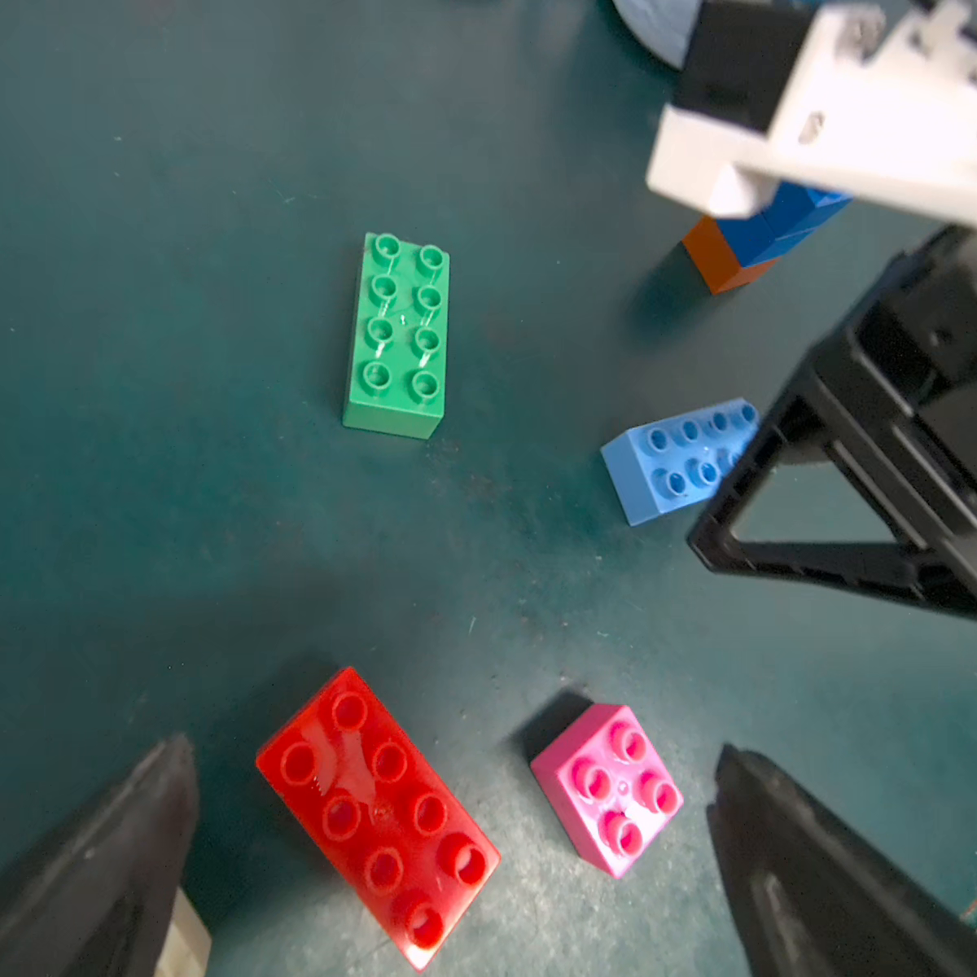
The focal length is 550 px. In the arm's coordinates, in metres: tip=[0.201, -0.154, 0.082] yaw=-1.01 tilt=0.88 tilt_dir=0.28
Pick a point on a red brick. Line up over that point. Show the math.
Red brick: pixel (378, 812)
Where the gripper would land: (394, 757)
Offset right in the image: about -0.002 m
Offset up in the image: about -0.011 m
Image right, in the arm's axes = (cos(yaw), sin(yaw)) = (cos(-1.01), sin(-1.01)) = (0.532, -0.847)
Image up, in the arm's axes = (-sin(yaw), cos(yaw)) = (0.847, 0.532)
Move = offset right * image right + offset up * image up = -0.002 * (0.532, -0.847) + (-0.011) * (0.847, 0.532) = (-0.010, -0.004) m
Goal = tip + move = (0.201, -0.154) + (-0.010, -0.004) = (0.191, -0.158) m
Distance to move = sqrt((-0.010)^2 + (-0.004)^2) = 0.011 m
Lined up before the move (within 0.02 m)? 0.011 < 0.02, so yes
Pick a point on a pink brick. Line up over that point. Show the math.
Pink brick: pixel (608, 786)
Where the gripper would land: (394, 757)
Offset right in the image: about 0.061 m
Offset up in the image: about -0.008 m
Image right, in the arm's axes = (cos(yaw), sin(yaw)) = (cos(-1.01), sin(-1.01)) = (0.532, -0.847)
Image up, in the arm's axes = (-sin(yaw), cos(yaw)) = (0.847, 0.532)
Move = offset right * image right + offset up * image up = 0.061 * (0.532, -0.847) + (-0.008) * (0.847, 0.532) = (0.026, -0.056) m
Goal = tip + move = (0.201, -0.154) + (0.026, -0.056) = (0.227, -0.210) m
Distance to move = sqrt(0.026^2 + (-0.056)^2) = 0.062 m
Lined up before the move (within 0.02 m)? 0.062 >= 0.02, so no
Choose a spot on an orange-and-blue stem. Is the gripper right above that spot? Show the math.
Orange-and-blue stem: pixel (756, 237)
Where the gripper would land: (394, 757)
Offset right in the image: about 0.151 m
Offset up in the image: about 0.190 m
Image right, in the arm's axes = (cos(yaw), sin(yaw)) = (cos(-1.01), sin(-1.01)) = (0.532, -0.847)
Image up, in the arm's axes = (-sin(yaw), cos(yaw)) = (0.847, 0.532)
Move = offset right * image right + offset up * image up = 0.151 * (0.532, -0.847) + 0.190 * (0.847, 0.532) = (0.241, -0.027) m
Goal = tip + move = (0.201, -0.154) + (0.241, -0.027) = (0.442, -0.181) m
Distance to move = sqrt(0.241^2 + (-0.027)^2) = 0.243 m
Lined up (within 0.02 m)? 0.243 >= 0.02, so no
